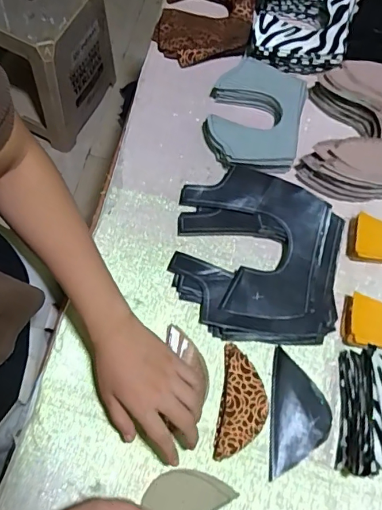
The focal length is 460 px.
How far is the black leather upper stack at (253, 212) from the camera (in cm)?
55.6
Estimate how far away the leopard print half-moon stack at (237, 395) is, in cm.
50.4
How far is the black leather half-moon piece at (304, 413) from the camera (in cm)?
50.3
